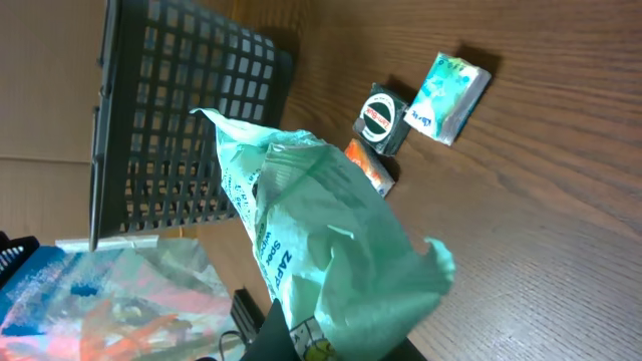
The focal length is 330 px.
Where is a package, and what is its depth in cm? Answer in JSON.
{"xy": [439, 110], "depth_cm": 30.1}
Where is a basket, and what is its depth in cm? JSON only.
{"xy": [184, 61], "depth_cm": 45.6}
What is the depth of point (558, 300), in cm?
24.6
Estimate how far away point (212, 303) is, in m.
1.095
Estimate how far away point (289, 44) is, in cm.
59.5
